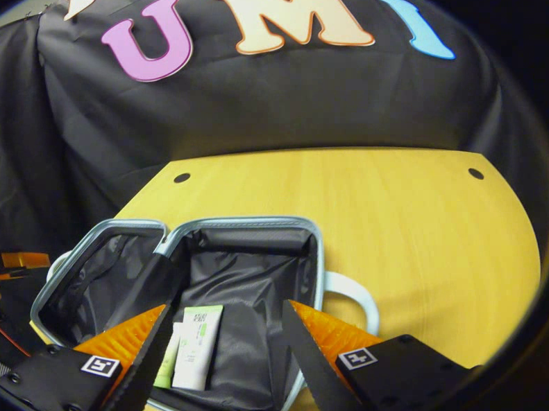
camera range to the wooden table at column 404, row 220: 0.359 metres.
the white tube at column 197, row 345–the spot at column 120, row 86 distance: 0.720 metres.
the spot at column 351, row 224 behind the white tube at column 197, row 345 (depth): 0.171 metres.
less depth (the spot at column 120, row 86 vs the spot at column 107, row 132): The spot at column 120, row 86.
